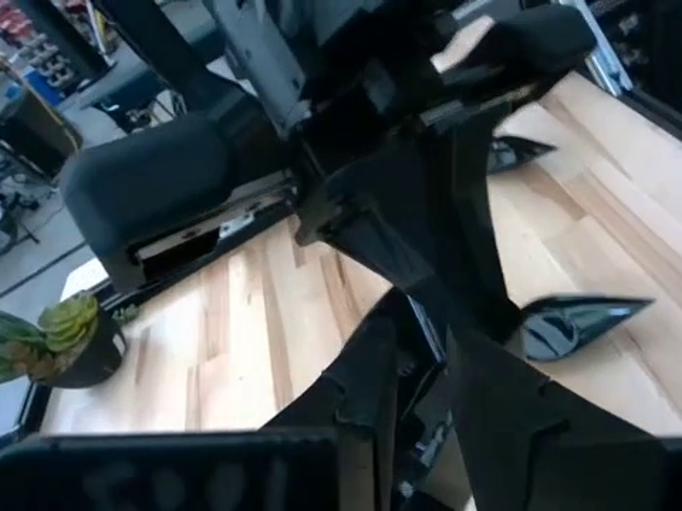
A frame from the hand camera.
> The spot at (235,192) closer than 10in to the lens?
yep
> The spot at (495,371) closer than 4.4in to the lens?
yep
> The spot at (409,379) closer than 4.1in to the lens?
nope
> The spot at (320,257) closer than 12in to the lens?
nope
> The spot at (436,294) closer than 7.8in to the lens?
yep
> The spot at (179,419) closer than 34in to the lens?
yep
